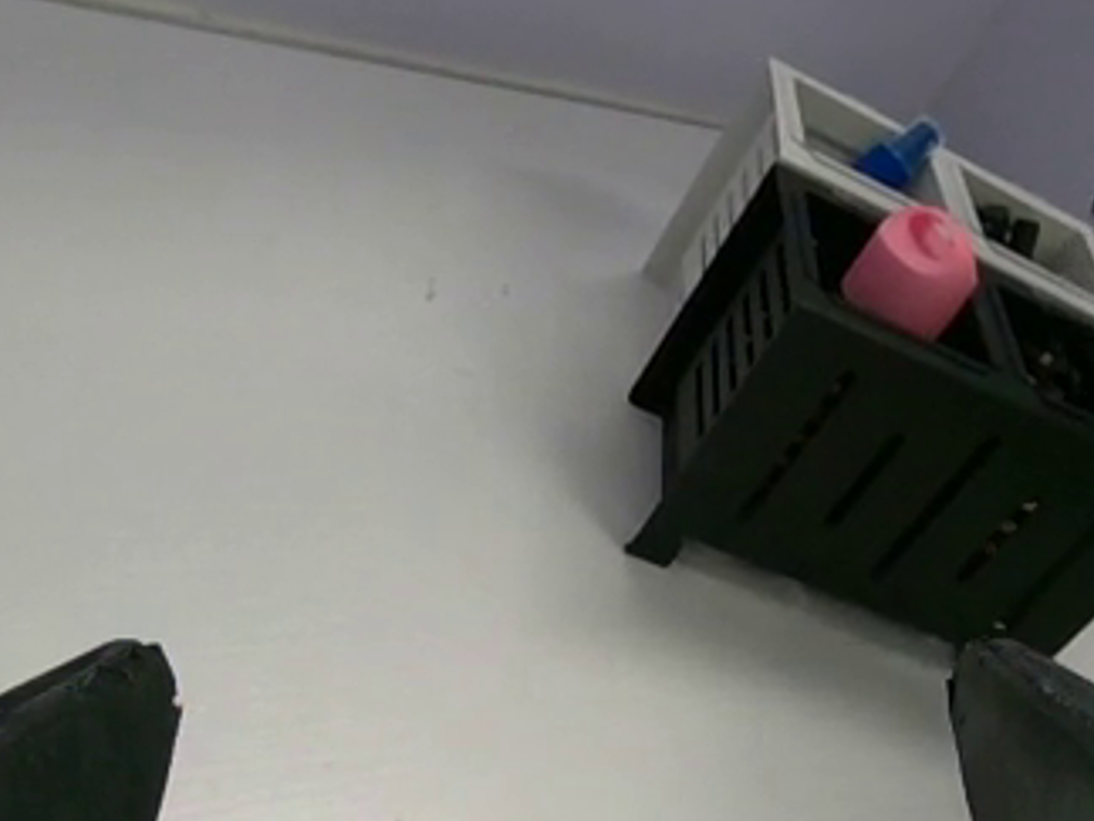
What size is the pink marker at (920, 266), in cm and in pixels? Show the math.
Real span ≈ 4.4 cm
Edges: (885, 318), (954, 218)
Apparent span = √((954 − 885)² + (318 − 218)²) = 121 px
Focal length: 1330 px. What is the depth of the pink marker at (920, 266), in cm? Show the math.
Distance = focal length × real span ÷ apparent span = 1330 × 4.4 ÷ 121 = 48.4 cm
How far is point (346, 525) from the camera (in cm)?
46.1
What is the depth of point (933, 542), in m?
0.512
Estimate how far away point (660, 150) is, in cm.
80.3
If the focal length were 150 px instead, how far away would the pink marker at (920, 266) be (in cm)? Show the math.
Distance = focal length × real span ÷ apparent span = 150 × 4.4 ÷ 121 = 5.5 cm
